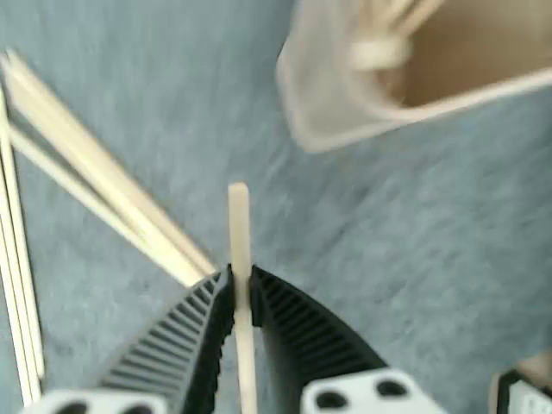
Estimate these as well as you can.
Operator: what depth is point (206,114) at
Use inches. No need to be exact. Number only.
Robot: 10
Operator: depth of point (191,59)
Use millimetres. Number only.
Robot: 236
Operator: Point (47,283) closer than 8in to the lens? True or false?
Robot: false
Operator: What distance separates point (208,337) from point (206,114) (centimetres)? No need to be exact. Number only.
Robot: 17
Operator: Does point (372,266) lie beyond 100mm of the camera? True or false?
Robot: true
